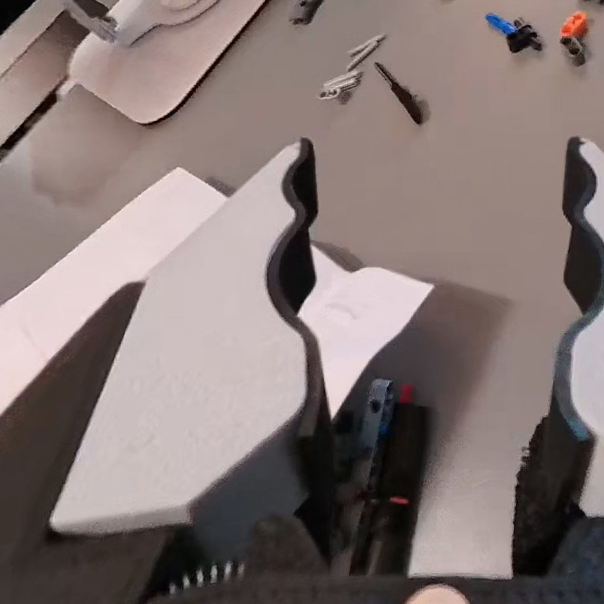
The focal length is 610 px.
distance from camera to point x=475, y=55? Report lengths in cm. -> Point x=475, y=55 has a depth from the camera of 29.4 centimetres.
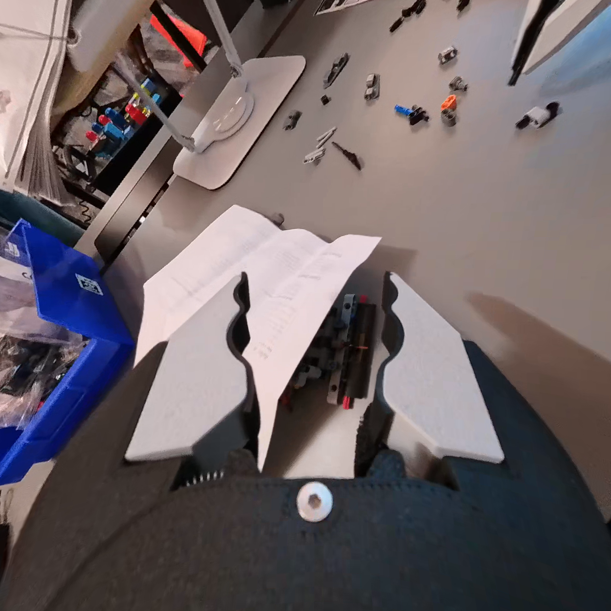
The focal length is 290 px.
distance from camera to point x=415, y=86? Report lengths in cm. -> Point x=415, y=86 has a depth from the camera of 27.9 centimetres.
